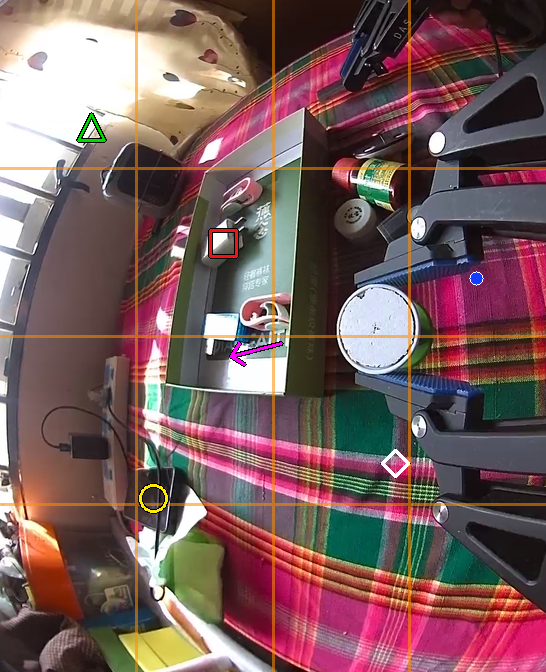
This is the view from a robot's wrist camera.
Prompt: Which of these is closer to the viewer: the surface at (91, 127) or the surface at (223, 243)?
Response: the surface at (223, 243)

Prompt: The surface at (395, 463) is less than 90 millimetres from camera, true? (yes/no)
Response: no

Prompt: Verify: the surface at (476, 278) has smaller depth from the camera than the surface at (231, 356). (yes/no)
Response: yes

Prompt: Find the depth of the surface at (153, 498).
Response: about 268 millimetres

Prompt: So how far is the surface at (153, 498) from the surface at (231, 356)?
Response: about 196 millimetres

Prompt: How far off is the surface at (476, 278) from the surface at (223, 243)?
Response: about 209 millimetres

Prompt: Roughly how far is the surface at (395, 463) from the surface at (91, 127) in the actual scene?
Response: about 860 millimetres

